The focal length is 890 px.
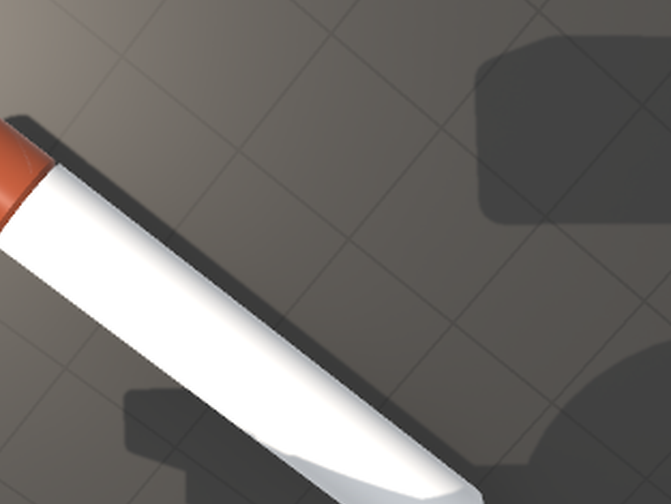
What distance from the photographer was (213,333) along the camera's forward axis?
0.133 meters

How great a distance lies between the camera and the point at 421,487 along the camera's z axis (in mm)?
142

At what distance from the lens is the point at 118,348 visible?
0.147 meters

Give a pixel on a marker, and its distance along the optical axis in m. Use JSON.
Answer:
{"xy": [226, 357], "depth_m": 0.133}

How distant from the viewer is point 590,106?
0.149 metres

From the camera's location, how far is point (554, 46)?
5.76 inches
